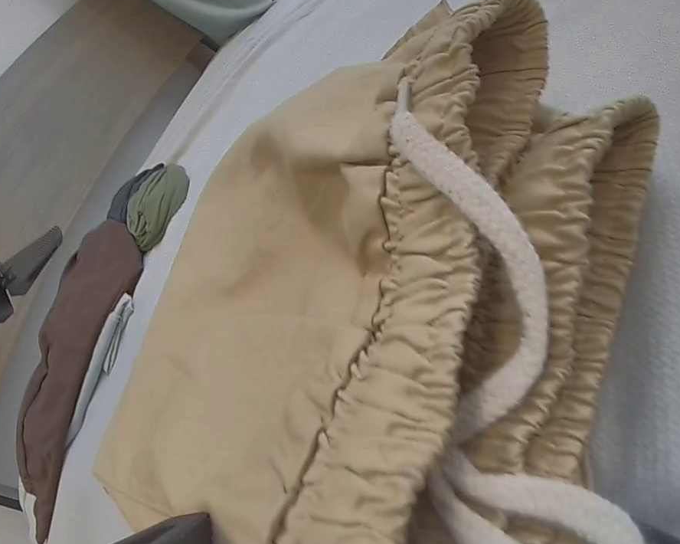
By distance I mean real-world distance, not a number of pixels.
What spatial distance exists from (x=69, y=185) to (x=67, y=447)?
0.771 metres

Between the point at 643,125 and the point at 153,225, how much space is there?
0.490m

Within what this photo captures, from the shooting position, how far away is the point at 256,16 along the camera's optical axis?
3.659 ft

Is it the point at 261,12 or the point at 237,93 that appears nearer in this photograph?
the point at 237,93

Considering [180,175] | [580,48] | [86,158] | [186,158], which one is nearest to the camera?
[580,48]

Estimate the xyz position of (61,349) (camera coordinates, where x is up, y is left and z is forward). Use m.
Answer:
(-0.087, 0.356, 0.449)

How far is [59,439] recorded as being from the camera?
15.26 inches

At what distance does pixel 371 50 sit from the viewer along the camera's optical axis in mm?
276

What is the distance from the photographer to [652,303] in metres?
0.072

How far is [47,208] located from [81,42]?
524 mm

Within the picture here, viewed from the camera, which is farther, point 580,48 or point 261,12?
point 261,12

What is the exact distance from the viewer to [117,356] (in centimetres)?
40.1

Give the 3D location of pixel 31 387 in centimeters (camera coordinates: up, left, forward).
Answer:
(-15.5, 46.5, 50.0)

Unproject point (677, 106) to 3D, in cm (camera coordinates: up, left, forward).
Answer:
(5.2, -9.6, 8.8)

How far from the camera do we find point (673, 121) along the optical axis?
0.087 metres

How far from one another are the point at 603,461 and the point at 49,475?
562 mm

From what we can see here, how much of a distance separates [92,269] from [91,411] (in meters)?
0.204

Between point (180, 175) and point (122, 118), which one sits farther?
point (122, 118)

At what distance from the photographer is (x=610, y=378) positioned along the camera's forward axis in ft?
0.234

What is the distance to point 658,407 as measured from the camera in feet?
0.203

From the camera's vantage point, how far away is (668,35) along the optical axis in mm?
100

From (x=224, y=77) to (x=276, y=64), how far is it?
33.5cm

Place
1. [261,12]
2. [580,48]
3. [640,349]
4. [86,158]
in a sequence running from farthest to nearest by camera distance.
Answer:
[261,12], [86,158], [580,48], [640,349]
